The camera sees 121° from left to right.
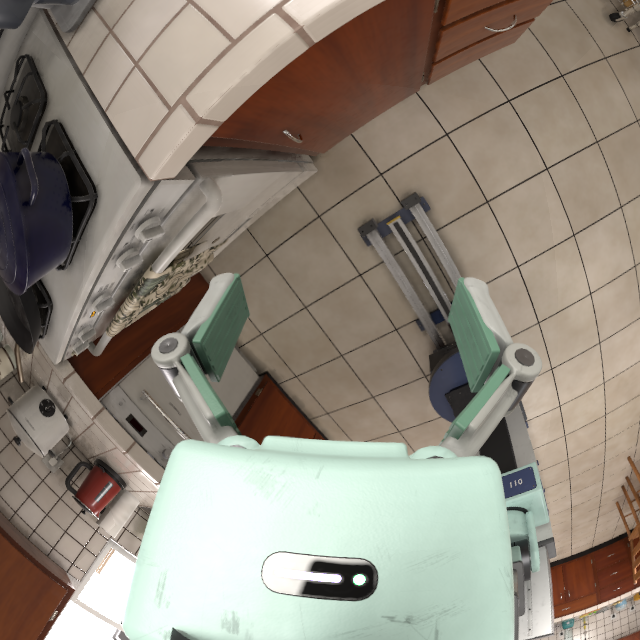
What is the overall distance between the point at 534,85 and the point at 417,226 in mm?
797

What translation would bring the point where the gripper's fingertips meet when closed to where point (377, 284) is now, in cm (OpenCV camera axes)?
(23.2, -13.9, 113.2)

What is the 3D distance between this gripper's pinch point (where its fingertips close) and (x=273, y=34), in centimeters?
29.9

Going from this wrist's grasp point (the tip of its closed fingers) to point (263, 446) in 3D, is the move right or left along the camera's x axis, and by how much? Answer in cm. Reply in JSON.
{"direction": "left", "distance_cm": 2.5}

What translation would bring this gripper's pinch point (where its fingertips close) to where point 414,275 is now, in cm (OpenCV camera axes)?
(37.8, -17.3, 107.0)

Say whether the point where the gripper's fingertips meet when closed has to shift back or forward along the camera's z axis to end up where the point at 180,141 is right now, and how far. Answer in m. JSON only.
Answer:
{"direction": "forward", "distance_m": 0.157}

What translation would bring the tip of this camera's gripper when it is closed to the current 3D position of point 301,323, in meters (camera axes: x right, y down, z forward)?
(-0.102, 0.028, 1.323)

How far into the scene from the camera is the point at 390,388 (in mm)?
1501

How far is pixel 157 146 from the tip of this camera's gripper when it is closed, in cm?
34.1

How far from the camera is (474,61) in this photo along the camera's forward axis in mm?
732

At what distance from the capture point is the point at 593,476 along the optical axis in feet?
4.701

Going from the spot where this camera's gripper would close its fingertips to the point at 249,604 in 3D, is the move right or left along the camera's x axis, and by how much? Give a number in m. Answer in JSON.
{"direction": "left", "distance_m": 0.024}

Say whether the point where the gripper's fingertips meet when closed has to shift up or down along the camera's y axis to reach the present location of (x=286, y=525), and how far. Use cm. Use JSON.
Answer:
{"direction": "down", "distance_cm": 4.7}

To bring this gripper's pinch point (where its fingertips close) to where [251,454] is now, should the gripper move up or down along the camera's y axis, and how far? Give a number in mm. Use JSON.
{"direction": "down", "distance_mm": 38}

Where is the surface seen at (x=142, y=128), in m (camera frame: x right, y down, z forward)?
(-0.230, -0.248, 0.291)

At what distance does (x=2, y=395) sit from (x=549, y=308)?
8.266ft

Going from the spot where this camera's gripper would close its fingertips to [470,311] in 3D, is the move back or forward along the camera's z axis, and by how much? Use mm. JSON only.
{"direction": "back", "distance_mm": 28}

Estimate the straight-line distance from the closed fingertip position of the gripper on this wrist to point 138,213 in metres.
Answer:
0.418

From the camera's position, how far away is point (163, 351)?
0.313 ft

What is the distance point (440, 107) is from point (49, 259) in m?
1.229
